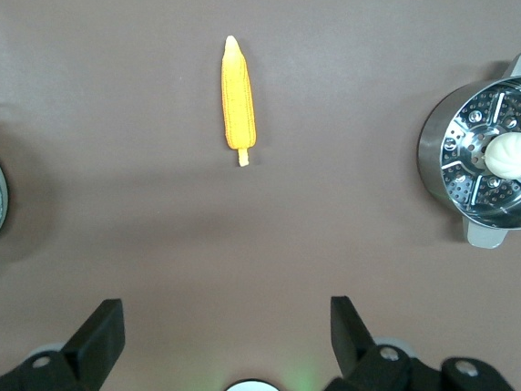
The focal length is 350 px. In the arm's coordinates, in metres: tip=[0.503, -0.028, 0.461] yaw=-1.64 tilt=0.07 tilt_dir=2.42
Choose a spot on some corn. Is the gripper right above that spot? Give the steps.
Corn: at (236, 90)
Going straight down, the gripper lands at: (254, 162)
Error right in the picture ≈ -0.025 m
Error up in the picture ≈ 0.122 m
Picture right, in the arm's axes = (cos(yaw), sin(yaw)) = (cos(-1.64), sin(-1.64)) = (-0.069, -0.998)
Picture up, in the arm's axes = (-sin(yaw), cos(yaw)) = (0.998, -0.069)
Move = error right × picture right + error up × picture up = -0.025 × (-0.069, -0.998) + 0.122 × (0.998, -0.069) = (0.123, 0.017) m
Goal = tip + move = (0.503, -0.028) + (0.123, 0.017) = (0.626, -0.011) m
Length of the move = √(0.123² + 0.017²) = 0.124 m
Lined up (within 0.02 m)? 0.124 ≥ 0.02, so no
